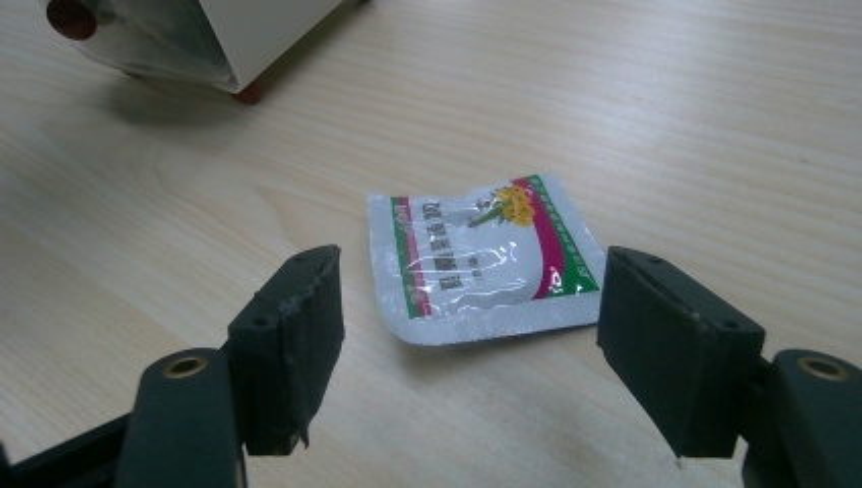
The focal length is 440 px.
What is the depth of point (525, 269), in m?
0.15
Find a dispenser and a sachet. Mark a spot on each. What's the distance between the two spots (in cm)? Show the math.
Dispenser: at (218, 39), depth ~ 19.6 cm
Sachet: at (486, 261), depth ~ 15.3 cm
Difference in the image plane ~ 15.0 cm
Depth difference = 19.6 - 15.3 = 4.3 cm
Distance = sqrt(difference in the image plane**2 + depth difference**2) = sqrt(15.0**2 + 4.3**2) = 15.6 cm
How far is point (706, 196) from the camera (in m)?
0.17
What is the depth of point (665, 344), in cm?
7.5
